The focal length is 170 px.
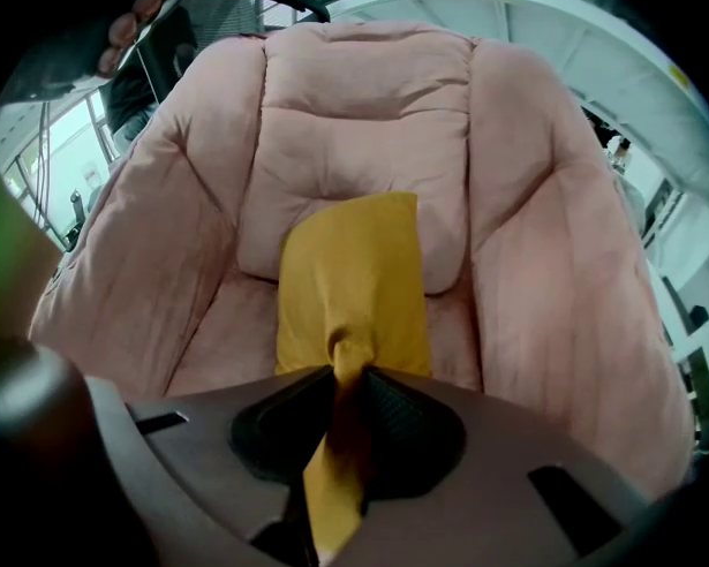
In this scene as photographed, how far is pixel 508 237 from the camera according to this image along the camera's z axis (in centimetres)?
16.1

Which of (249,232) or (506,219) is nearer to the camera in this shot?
(506,219)

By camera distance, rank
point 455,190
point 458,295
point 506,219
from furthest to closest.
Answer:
1. point 458,295
2. point 455,190
3. point 506,219

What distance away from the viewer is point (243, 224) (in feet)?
0.857

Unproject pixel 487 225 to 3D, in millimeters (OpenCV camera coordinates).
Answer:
(176, -77, 192)

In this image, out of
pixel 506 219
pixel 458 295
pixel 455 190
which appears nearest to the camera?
pixel 506 219

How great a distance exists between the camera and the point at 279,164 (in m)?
0.233

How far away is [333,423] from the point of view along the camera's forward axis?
97mm

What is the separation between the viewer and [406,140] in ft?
0.709

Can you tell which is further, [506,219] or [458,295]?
[458,295]

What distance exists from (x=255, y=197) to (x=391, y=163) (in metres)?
0.223

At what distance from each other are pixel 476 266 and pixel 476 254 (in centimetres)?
1.7

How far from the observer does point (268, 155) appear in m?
0.228

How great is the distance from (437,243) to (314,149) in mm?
239

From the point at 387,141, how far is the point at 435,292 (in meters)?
0.246

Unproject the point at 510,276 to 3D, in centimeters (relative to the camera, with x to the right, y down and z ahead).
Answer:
(17.2, -0.9, 15.4)

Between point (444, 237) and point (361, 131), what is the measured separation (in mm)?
207

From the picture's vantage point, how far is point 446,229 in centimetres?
22.3

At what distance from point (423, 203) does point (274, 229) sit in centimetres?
23.1

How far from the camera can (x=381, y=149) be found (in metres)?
0.228

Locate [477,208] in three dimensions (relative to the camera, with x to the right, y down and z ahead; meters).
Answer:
(0.171, -0.105, 0.200)

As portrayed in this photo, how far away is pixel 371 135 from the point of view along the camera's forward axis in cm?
22.1

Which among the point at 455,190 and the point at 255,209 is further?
the point at 255,209
